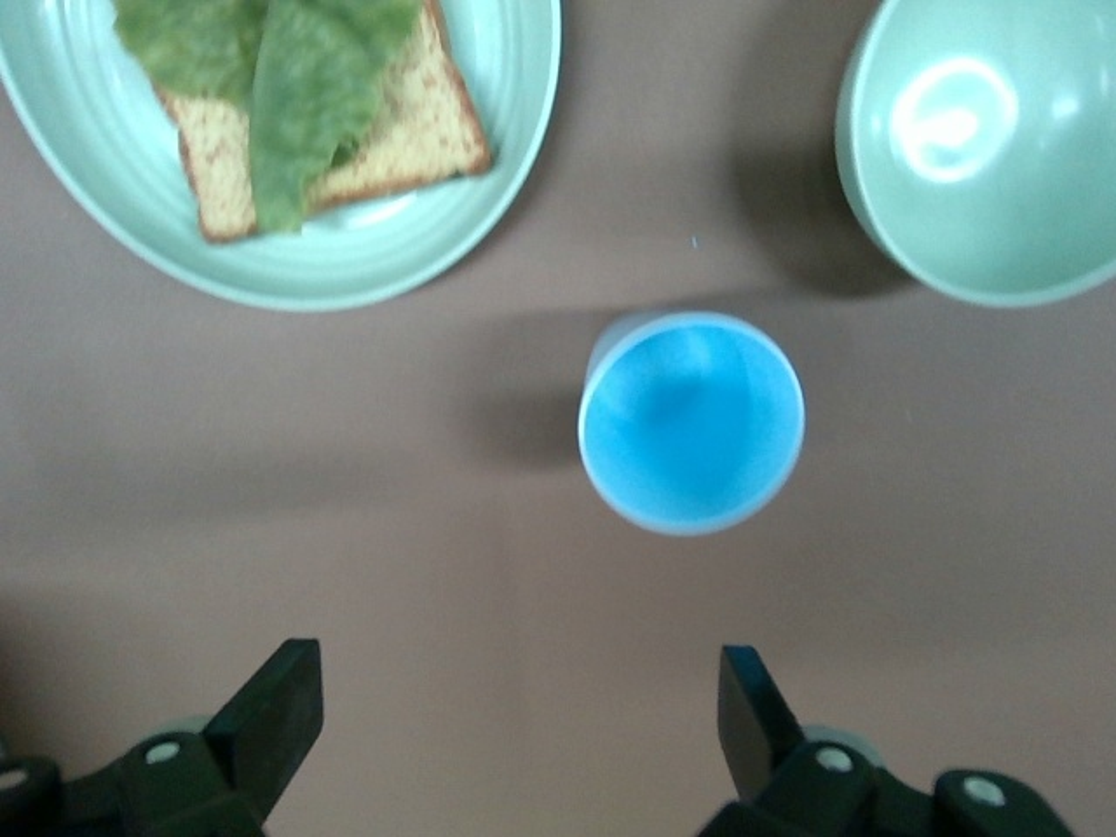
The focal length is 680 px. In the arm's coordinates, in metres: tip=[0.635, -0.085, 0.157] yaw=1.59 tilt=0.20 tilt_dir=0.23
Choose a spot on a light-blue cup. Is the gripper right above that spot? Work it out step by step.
Light-blue cup: at (691, 422)
Spot straight below the gripper: (526, 460)
Gap right in the image ≈ 0.075 m
Gap up in the image ≈ 0.021 m
Image right, in the arm's axes = (cos(yaw), sin(yaw)) = (cos(1.59), sin(1.59)) = (-0.019, 1.000)
Image up, in the arm's axes = (-sin(yaw), cos(yaw)) = (-1.000, -0.019)
Move = gap right * image right + gap up * image up = 0.075 * (-0.019, 1.000) + 0.021 * (-1.000, -0.019) = (-0.022, 0.075) m
Goal = tip + move = (0.635, -0.085) + (-0.022, 0.075) = (0.613, -0.010) m
Distance to move = sqrt((-0.022)^2 + 0.075^2) = 0.078 m
Lined up (within 0.02 m)? 0.078 >= 0.02, so no
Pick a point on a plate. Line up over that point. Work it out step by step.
Plate: at (82, 100)
Spot straight below the gripper: (526, 460)
Gap right in the image ≈ -0.159 m
Gap up in the image ≈ 0.154 m
Image right, in the arm's axes = (cos(yaw), sin(yaw)) = (cos(1.59), sin(1.59)) = (-0.019, 1.000)
Image up, in the arm's axes = (-sin(yaw), cos(yaw)) = (-1.000, -0.019)
Move = gap right * image right + gap up * image up = -0.159 * (-0.019, 1.000) + 0.154 * (-1.000, -0.019) = (-0.151, -0.162) m
Goal = tip + move = (0.635, -0.085) + (-0.151, -0.162) = (0.484, -0.247) m
Distance to move = sqrt((-0.151)^2 + (-0.162)^2) = 0.221 m
Lined up to begin with (within 0.02 m)? 0.221 >= 0.02, so no
